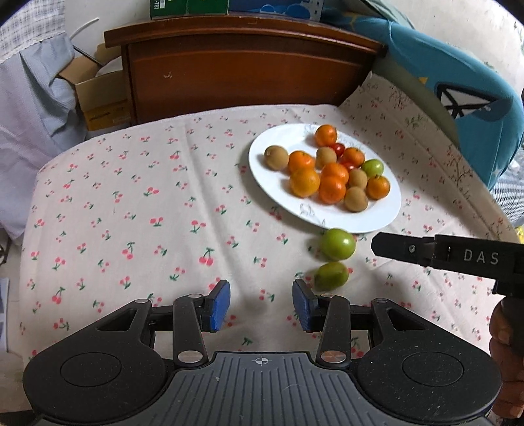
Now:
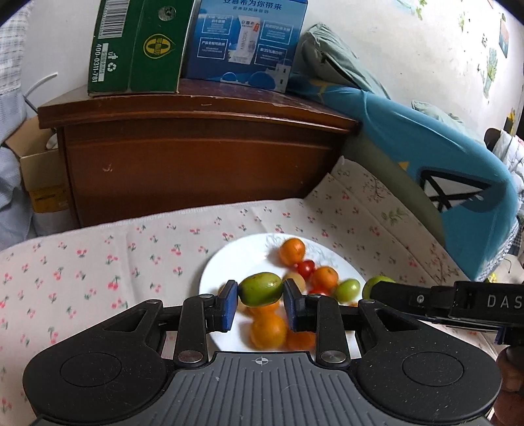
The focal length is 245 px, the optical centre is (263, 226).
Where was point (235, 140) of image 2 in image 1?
[277, 52]
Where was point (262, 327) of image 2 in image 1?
[300, 174]
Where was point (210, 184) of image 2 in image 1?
[256, 88]
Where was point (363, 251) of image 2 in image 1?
[389, 151]
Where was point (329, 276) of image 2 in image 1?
[357, 154]
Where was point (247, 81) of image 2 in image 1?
[284, 12]
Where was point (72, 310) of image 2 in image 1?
[136, 176]
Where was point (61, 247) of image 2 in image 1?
[125, 138]
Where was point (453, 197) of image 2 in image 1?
[465, 106]
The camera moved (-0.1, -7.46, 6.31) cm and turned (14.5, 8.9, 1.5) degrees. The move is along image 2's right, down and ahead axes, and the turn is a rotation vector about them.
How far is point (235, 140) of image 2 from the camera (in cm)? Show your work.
Same point in image 1: (277, 52)
Lens distortion: too large to triangulate
Estimated depth ≈ 32.5 cm
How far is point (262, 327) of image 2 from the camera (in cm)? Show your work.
Same point in image 1: (300, 174)
Lens distortion: too large to triangulate
Estimated depth ≈ 19.5 cm
